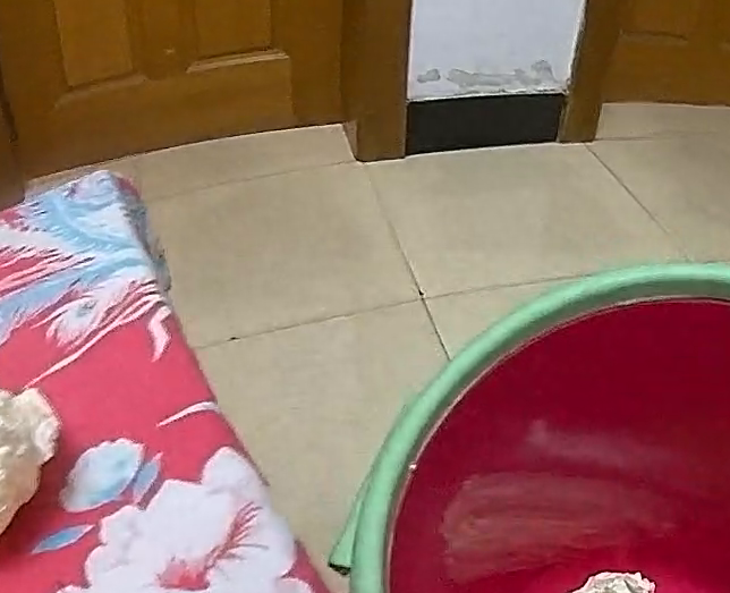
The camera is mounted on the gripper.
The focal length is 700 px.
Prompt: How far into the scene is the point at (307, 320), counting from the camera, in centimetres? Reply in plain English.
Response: The point at (307, 320) has a depth from the camera of 109.8 cm.

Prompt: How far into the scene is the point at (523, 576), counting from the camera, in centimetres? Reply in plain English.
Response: The point at (523, 576) has a depth from the camera of 36.5 cm.

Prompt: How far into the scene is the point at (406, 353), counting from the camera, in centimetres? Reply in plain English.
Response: The point at (406, 353) has a depth from the camera of 102.4 cm.

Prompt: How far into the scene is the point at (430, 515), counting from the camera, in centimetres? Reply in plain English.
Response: The point at (430, 515) has a depth from the camera of 24.7 cm.

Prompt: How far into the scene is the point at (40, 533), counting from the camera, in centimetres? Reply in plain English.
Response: The point at (40, 533) has a depth from the camera of 17.2 cm.

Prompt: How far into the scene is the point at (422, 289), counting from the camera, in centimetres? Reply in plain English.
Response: The point at (422, 289) has a depth from the camera of 113.7 cm.

